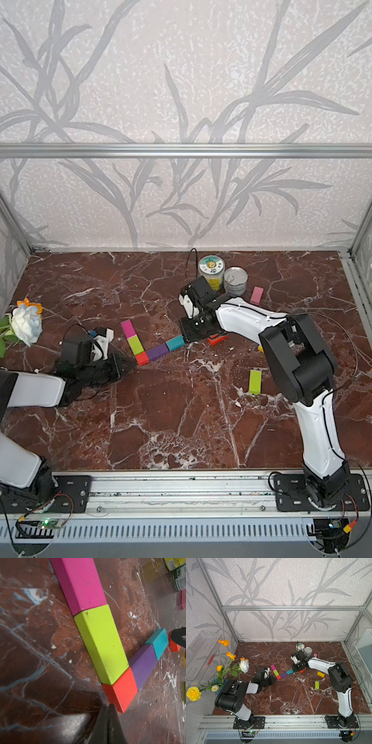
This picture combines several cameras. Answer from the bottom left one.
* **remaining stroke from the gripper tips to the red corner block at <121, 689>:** 0.8 cm
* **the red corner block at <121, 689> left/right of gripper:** right
